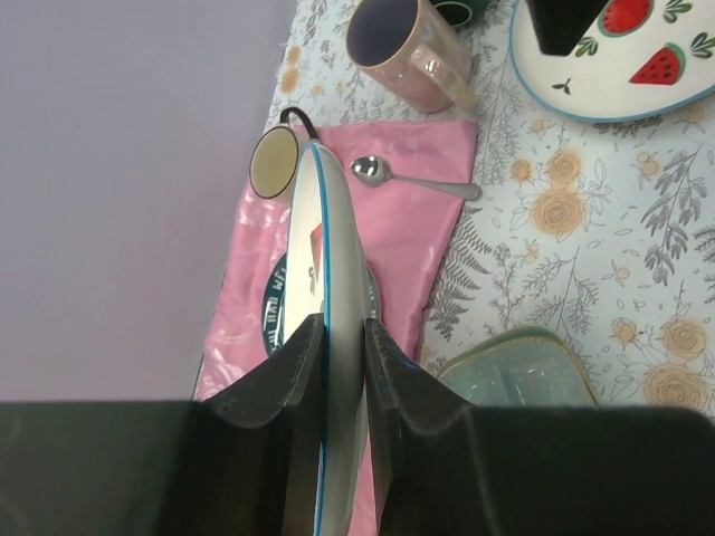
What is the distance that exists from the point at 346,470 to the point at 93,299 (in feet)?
1.953

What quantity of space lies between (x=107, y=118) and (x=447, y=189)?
43.2 cm

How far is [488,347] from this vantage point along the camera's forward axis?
39.4cm

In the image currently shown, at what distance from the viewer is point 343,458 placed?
122mm

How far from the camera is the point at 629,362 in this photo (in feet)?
1.156

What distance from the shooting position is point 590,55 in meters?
0.380

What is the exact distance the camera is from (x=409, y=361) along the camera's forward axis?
101mm

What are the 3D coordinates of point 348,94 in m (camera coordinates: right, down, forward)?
(-0.001, -0.237, 0.582)

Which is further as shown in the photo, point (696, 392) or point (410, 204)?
point (410, 204)

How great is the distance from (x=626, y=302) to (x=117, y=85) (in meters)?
0.611

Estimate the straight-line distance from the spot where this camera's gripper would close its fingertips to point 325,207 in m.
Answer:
0.041

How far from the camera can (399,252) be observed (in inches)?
19.32

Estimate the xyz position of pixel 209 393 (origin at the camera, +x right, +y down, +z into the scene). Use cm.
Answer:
(-21.2, 18.5, 66.4)

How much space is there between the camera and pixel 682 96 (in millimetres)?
331

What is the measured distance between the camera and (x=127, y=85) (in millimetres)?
555

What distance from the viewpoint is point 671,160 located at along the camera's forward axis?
13.70 inches

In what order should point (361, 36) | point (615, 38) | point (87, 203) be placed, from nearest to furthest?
point (615, 38) → point (361, 36) → point (87, 203)

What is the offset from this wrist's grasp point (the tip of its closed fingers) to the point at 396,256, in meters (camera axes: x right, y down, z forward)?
(0.055, -0.036, 0.344)

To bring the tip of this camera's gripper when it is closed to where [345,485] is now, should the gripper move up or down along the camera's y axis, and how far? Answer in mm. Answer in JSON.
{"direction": "down", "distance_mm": 42}

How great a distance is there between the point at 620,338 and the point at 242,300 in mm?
485

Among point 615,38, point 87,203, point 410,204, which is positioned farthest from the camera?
point 87,203

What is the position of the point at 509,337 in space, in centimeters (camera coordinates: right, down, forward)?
(14.1, 5.8, 38.3)

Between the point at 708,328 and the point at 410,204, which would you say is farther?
the point at 410,204

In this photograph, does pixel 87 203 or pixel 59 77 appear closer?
pixel 59 77

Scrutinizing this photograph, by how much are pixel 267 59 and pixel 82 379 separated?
1.810ft

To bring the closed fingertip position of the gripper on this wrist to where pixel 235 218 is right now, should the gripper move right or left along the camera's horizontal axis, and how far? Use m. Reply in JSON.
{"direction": "left", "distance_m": 0.168}

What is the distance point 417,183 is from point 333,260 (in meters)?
0.379
